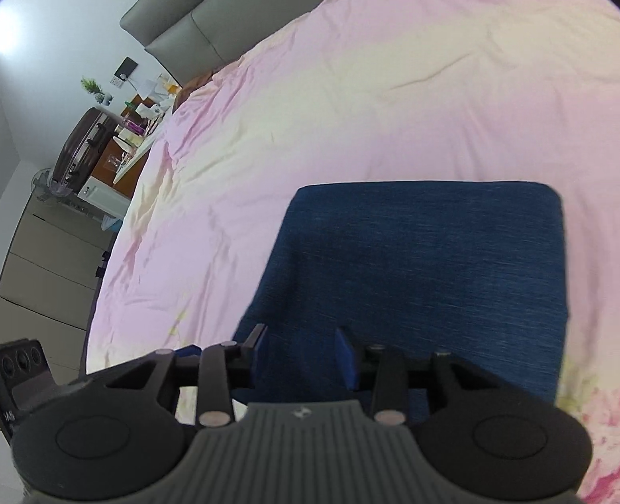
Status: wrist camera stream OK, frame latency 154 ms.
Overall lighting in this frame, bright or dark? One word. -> Bright
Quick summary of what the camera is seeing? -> A dark blue folded cloth lies on a pastel bed with black gripper parts in the foreground and a cluttered desk in the background.
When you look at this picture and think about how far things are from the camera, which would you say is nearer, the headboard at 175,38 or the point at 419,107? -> the point at 419,107
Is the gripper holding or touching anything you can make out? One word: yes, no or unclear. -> Unclear
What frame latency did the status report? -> 154 ms
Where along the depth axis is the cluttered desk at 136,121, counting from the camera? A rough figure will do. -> 1402 mm
